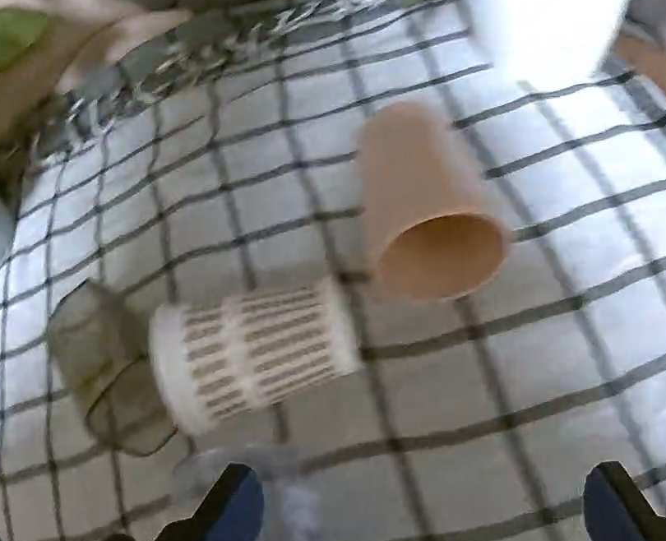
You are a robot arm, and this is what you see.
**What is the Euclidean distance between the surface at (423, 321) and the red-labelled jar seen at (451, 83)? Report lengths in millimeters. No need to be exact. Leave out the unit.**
not in the image

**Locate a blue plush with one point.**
no blue plush in view

